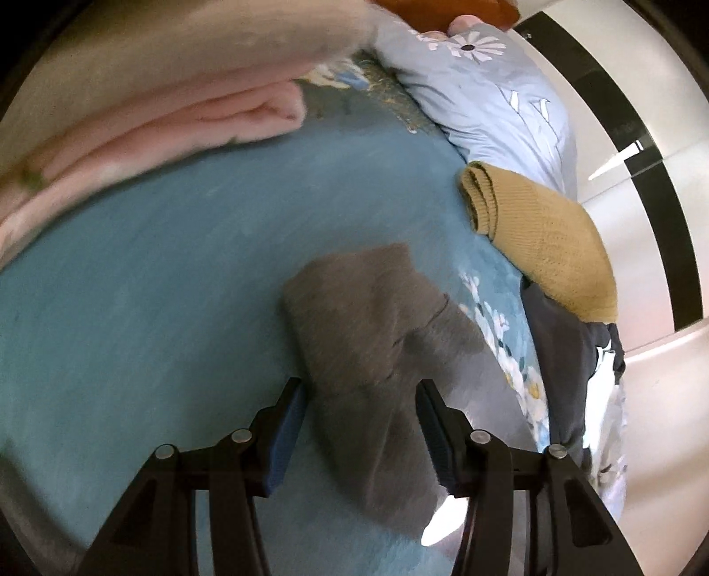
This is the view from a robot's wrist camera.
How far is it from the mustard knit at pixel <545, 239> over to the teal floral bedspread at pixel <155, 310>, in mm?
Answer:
The segment joining the mustard knit at pixel <545, 239> and the teal floral bedspread at pixel <155, 310> has a length of 381 mm.
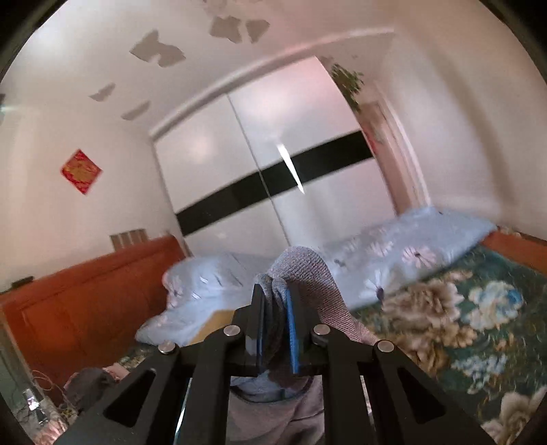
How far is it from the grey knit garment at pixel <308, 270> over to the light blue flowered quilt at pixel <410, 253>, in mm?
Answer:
The segment joining the grey knit garment at pixel <308, 270> and the light blue flowered quilt at pixel <410, 253> has a length of 777 mm.
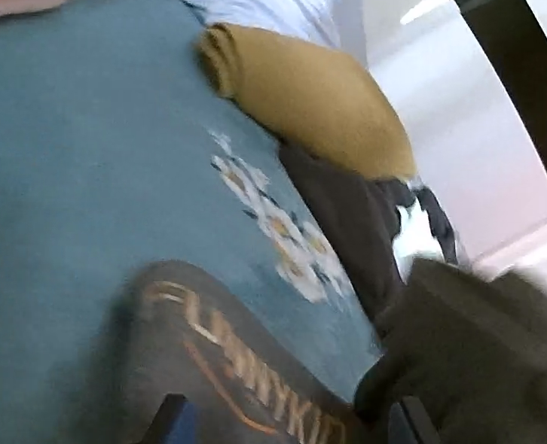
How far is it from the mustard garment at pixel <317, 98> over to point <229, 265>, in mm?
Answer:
The segment joining the mustard garment at pixel <317, 98> and point <229, 265> has a length of 303 mm.
